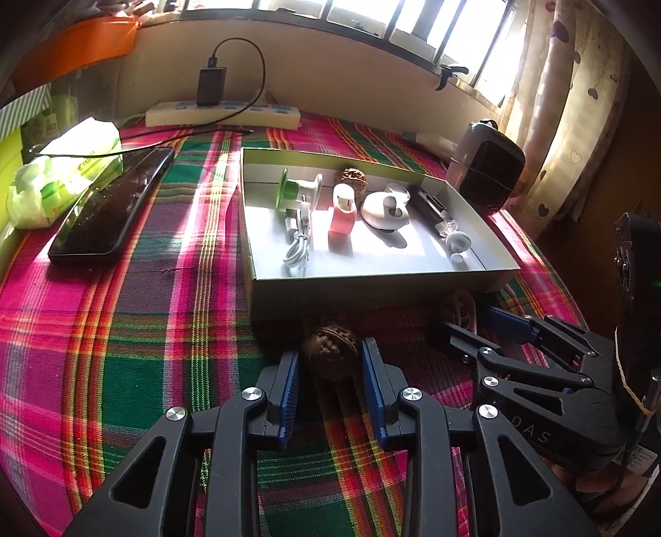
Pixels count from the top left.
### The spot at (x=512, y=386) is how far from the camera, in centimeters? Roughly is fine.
8 cm

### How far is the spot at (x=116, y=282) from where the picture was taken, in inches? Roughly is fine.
5 in

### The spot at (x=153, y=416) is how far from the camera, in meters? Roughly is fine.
0.08 m

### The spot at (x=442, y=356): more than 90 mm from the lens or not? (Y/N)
Y

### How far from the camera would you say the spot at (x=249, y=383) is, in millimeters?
110 mm

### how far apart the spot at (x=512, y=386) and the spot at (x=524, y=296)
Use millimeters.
221 mm

